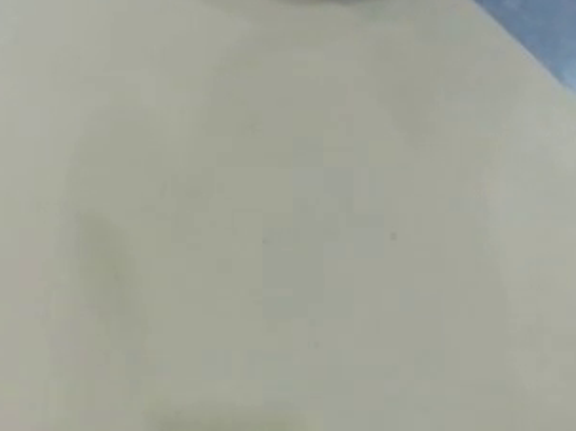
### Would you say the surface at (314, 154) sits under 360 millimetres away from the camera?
No.

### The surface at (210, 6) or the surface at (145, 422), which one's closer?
surface at (145, 422)

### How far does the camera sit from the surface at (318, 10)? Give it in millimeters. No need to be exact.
535

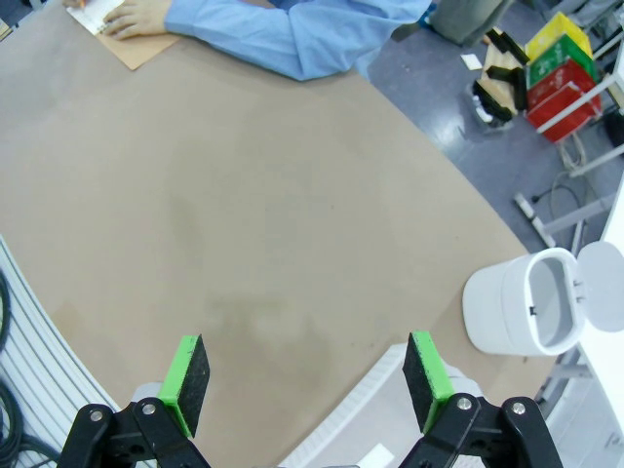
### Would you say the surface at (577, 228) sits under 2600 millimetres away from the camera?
Yes.

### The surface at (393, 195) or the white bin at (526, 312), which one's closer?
white bin at (526, 312)

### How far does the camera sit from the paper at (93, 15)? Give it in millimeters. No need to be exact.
472

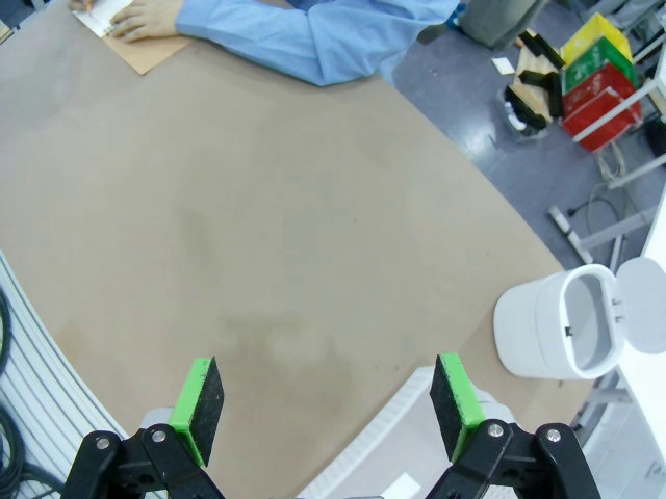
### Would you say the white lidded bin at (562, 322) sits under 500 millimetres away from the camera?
Yes.

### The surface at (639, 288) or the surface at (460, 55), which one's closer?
surface at (639, 288)

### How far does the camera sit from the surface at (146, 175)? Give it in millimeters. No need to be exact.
438

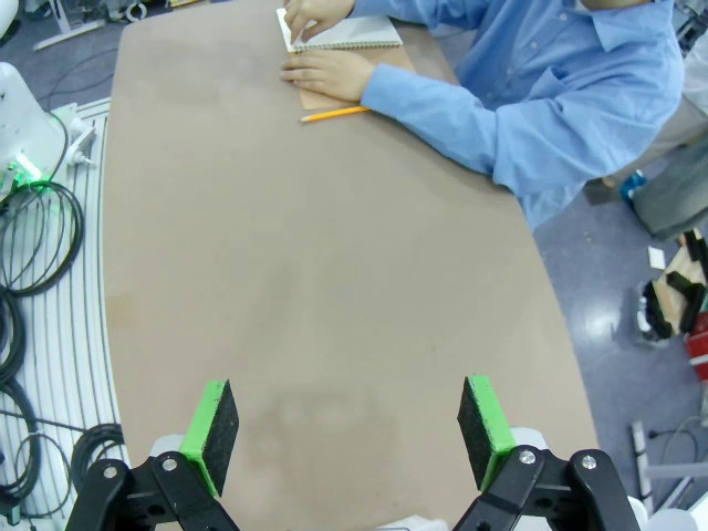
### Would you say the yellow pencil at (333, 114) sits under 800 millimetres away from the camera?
Yes.

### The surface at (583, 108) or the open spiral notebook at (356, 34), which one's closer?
surface at (583, 108)

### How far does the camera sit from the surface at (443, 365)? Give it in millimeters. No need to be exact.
475

